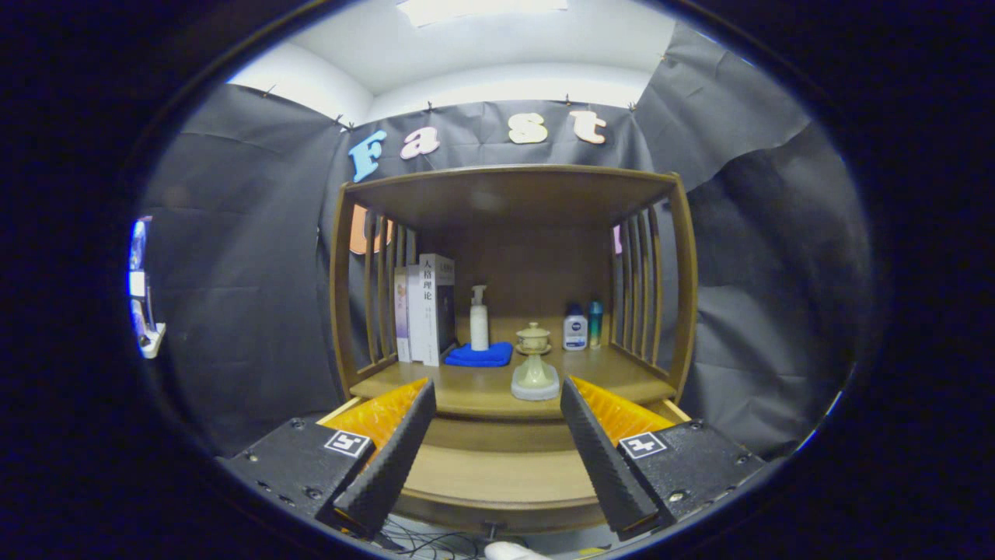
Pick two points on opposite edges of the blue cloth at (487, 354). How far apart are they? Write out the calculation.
Real span ≈ 14.2 cm
Opposite edges: (448, 354), (511, 354)
Span in pixels = 511 − 448 = 63 px
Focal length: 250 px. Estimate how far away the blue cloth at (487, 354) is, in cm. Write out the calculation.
Depth = focal length × real span / span in pixels = 250 × 14.2 / 63 = 56.3 cm
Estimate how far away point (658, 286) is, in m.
0.40
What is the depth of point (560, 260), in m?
0.67
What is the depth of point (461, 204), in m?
0.48
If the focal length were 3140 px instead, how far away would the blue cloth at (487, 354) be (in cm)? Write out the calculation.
Depth = focal length × real span / span in pixels = 3140 × 14.2 / 63 = 707.7 cm
